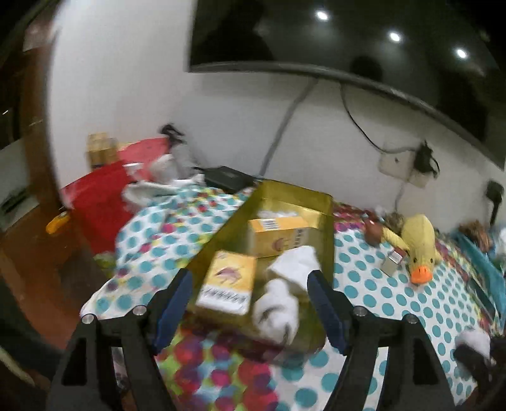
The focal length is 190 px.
**What are the camera-frame x, y, z coordinates of the white sock, in mm? The axes are x right, y down, z forward.**
[31, 77, 177]

